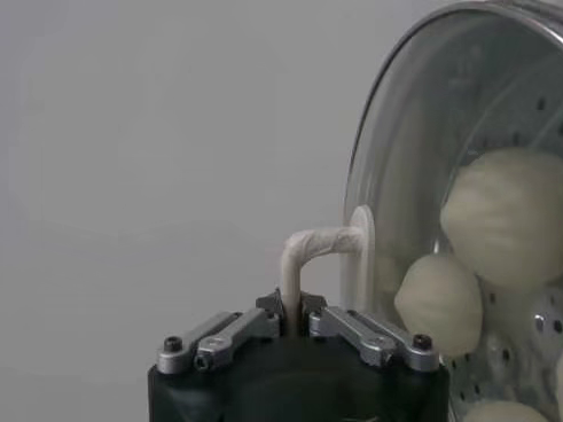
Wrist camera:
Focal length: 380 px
<question>Compute the depth of the spot at pixel <500, 291> in camera coordinates.</question>
<answer>25.1 centimetres</answer>
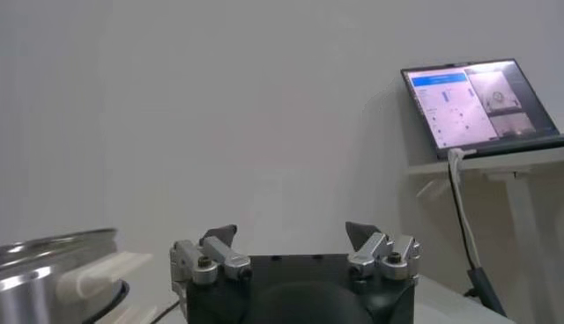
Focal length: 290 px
<question>Compute the depth of the side handle at pixel <104, 271> in camera coordinates.</question>
<answer>25.5 centimetres</answer>
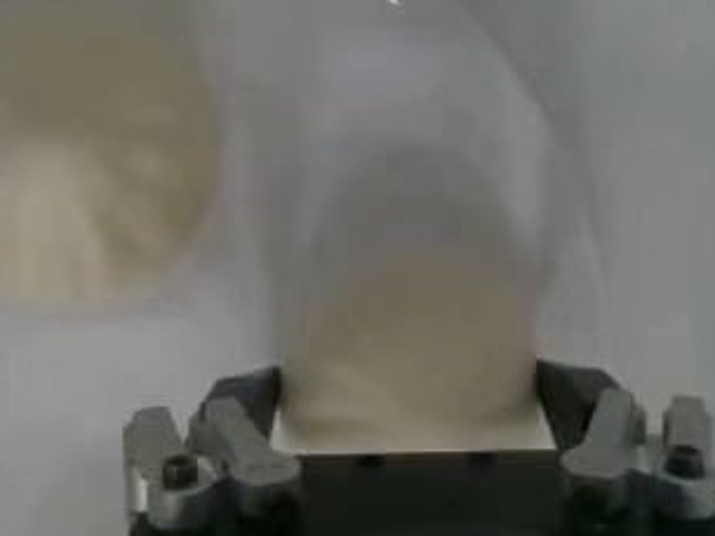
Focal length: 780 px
<question>Compute the depth of the spot at pixel <506, 471> in camera coordinates.</question>
<answer>16.5 centimetres</answer>
